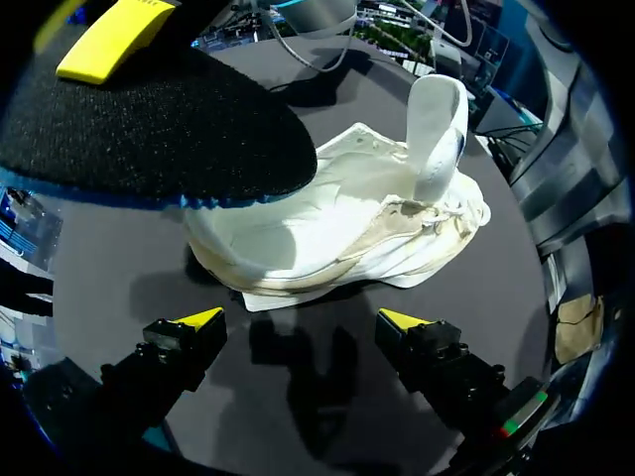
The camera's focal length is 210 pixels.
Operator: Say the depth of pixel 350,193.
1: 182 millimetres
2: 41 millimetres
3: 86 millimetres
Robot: 1
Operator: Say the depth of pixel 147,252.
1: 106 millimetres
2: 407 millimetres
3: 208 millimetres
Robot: 3
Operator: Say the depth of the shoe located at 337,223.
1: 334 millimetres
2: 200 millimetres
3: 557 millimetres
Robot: 2
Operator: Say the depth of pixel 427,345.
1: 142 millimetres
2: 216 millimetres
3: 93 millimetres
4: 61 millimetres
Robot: 4
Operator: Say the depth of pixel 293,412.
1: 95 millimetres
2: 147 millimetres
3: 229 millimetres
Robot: 2
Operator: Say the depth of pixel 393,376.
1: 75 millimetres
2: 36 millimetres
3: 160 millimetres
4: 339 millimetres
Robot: 3
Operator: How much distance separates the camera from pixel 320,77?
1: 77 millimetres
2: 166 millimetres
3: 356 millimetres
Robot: 3
